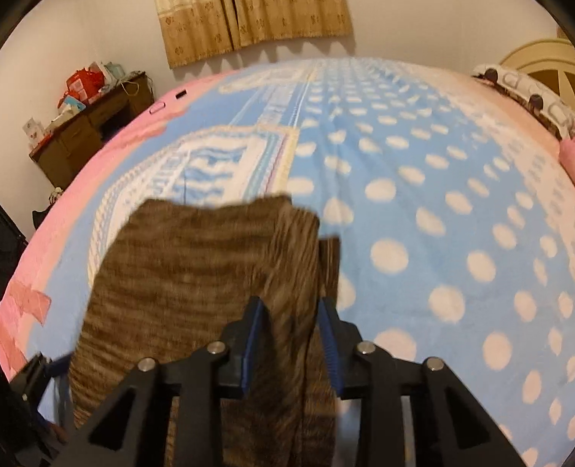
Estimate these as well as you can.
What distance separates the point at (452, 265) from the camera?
Around 15.3 centimetres.
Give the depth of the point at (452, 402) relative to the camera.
Around 4.5 centimetres.
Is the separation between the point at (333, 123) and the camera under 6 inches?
no
